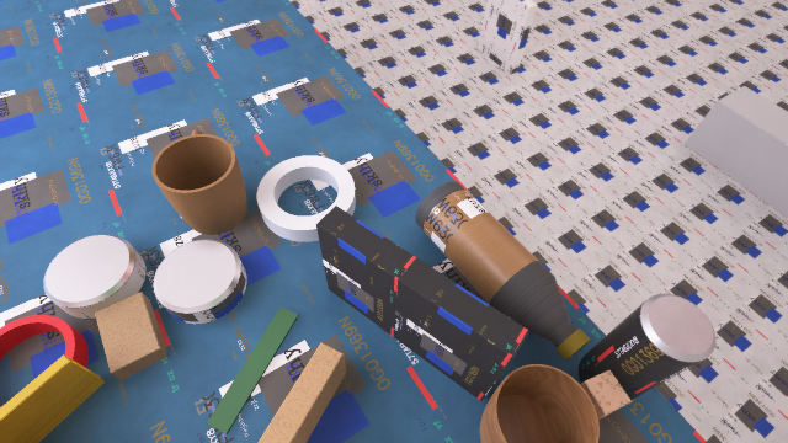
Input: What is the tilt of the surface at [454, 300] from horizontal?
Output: approximately 0 deg
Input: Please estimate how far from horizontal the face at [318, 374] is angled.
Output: approximately 0 deg
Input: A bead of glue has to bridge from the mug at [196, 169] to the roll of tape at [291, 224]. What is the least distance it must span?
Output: approximately 13 millimeters
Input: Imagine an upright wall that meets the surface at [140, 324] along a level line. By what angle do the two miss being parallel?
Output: approximately 90 deg
